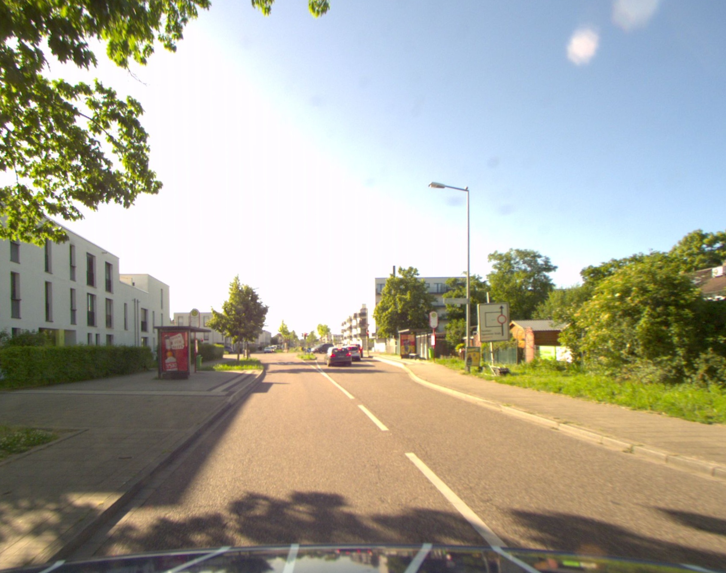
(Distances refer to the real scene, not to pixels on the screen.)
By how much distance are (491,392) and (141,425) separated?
9.90 meters

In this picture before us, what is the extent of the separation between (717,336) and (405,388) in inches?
331

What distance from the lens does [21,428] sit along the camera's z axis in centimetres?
606

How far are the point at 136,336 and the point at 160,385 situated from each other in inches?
911

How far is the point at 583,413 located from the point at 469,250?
10930 mm

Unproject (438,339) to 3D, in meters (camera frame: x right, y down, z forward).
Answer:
(5.72, 4.47, 32.85)

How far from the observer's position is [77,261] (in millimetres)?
23600

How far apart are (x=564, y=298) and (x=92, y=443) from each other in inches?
1605

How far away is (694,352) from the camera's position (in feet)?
37.7

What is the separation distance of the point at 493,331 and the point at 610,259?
43799 millimetres

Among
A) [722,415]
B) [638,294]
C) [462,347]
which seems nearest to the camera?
[722,415]

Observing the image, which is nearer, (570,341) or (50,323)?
(570,341)

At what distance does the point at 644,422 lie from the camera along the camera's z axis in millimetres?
8058

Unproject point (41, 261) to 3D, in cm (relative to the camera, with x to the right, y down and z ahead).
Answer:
(-1805, -155, 1964)

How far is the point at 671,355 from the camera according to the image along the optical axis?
38.2 ft

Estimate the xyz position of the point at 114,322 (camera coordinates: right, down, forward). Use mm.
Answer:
(-20154, 2705, 28634)

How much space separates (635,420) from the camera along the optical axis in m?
8.15

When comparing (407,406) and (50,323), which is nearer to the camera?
(407,406)

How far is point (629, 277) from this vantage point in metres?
13.6

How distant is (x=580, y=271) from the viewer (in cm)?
5427

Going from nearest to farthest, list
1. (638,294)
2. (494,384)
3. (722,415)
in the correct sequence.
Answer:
(722,415), (638,294), (494,384)

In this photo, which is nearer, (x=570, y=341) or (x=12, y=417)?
(x=12, y=417)

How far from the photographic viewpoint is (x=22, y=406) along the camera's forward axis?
26.7 ft
